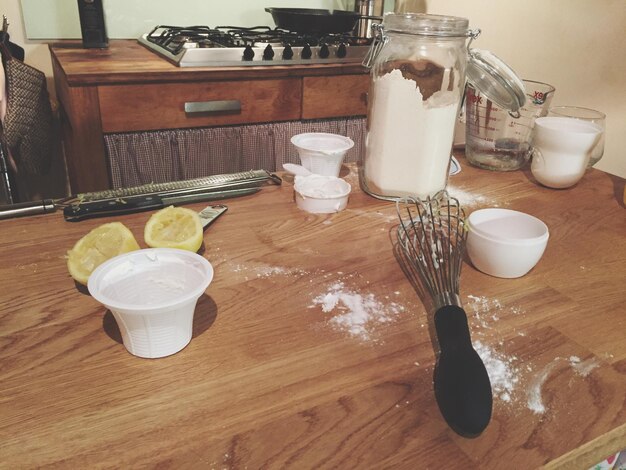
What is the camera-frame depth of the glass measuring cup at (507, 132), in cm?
109.7
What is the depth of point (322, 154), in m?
0.937
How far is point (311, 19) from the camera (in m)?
1.786
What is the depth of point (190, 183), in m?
0.882
